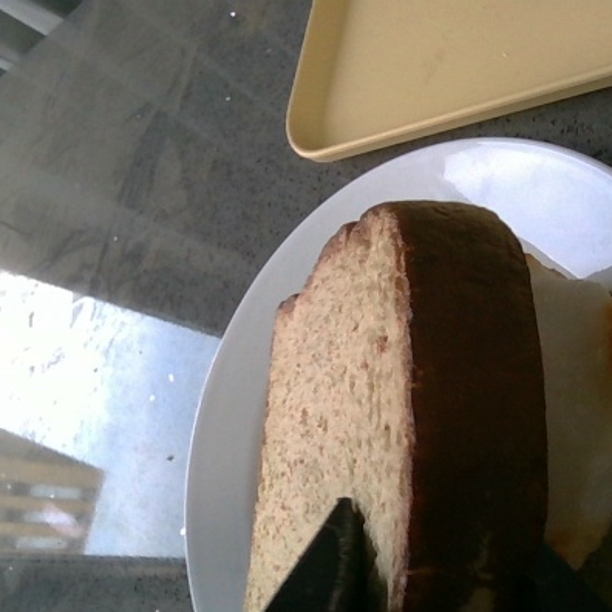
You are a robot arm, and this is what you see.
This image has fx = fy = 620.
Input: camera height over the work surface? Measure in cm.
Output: 16.8 cm
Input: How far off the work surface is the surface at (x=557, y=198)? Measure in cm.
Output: 2.8 cm
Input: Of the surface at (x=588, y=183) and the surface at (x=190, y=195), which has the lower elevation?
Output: The surface at (x=190, y=195)
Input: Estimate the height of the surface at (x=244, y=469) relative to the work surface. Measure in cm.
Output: 1.9 cm
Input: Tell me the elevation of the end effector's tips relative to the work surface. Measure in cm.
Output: 8.6 cm
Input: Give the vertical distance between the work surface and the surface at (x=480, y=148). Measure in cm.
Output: 3.1 cm
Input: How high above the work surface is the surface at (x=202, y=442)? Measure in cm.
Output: 3.1 cm
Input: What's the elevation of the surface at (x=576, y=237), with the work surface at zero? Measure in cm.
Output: 2.7 cm
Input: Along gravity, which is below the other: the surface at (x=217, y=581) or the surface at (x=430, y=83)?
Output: The surface at (x=430, y=83)
